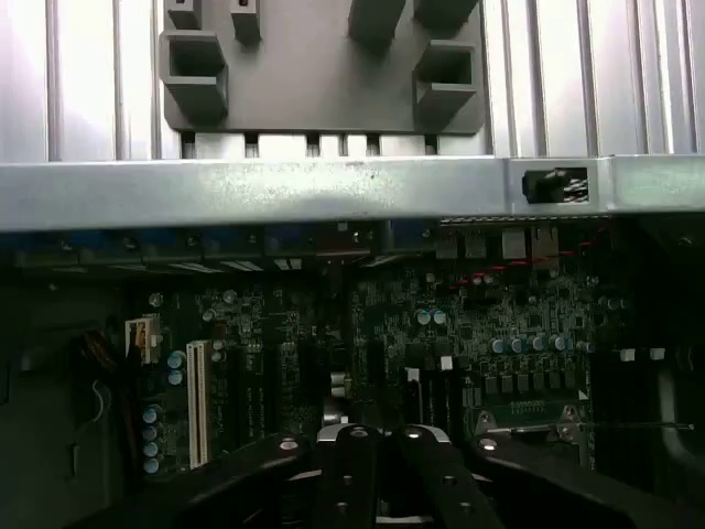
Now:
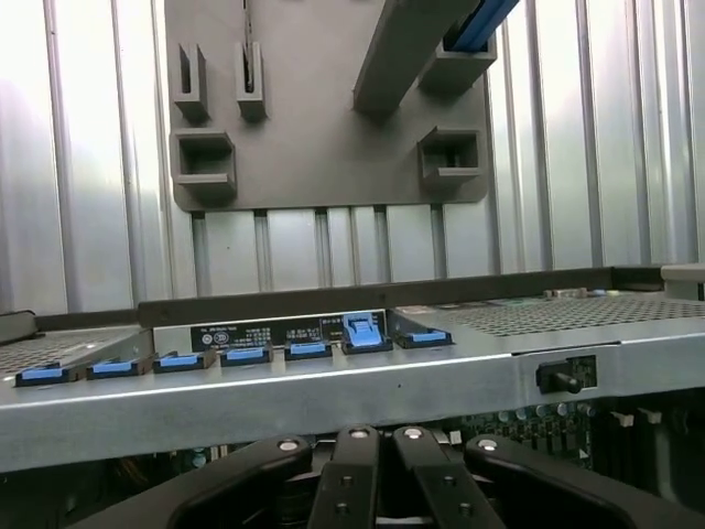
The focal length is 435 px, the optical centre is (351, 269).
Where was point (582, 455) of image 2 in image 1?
[581, 397]
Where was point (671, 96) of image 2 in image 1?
[670, 40]
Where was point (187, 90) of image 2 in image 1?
[181, 2]
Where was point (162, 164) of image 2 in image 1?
[154, 84]
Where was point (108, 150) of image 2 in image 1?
[100, 67]
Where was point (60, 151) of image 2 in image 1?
[51, 65]
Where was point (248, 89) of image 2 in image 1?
[242, 3]
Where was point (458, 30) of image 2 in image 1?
out of view
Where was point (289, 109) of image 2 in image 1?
[283, 34]
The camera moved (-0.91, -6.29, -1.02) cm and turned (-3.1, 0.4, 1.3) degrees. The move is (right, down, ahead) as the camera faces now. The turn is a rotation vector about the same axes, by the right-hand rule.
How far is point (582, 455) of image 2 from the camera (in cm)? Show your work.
Match in image 1: (581, 397)
Lens distortion: small
With the camera's turn undone = (581, 397) rotated by (3.1, -0.4, -1.3) degrees = (576, 366)
Disparity in y = 366 − 455 = -89 px
Pixels from centre = 366 − 269 = 97 px
Depth = (focal length × move down − pixels from centre × move ahead) / disparity = (435 × (-6.29) − 97 × (-1.02)) / (-89) = (-2736.15 − (-98.94)) / (-89) = -2637.21 / (-89) = 29.6 cm
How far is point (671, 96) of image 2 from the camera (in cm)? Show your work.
Match in image 1: (670, 40)
Lens distortion: small
With the camera's turn undone = (670, 40) rotated by (3.1, -0.4, -1.3) degrees = (670, 3)
Disparity in y = 3 − 96 = -93 px
Pixels from centre = 3 − 269 = -266 px
Depth = (focal length × move down − pixels from centre × move ahead) / disparity = (435 × (-6.29) − (-266) × (-1.02)) / (-93) = (-2736.15 − 271.32) / (-93) = -3007.47 / (-93) = 32.3 cm
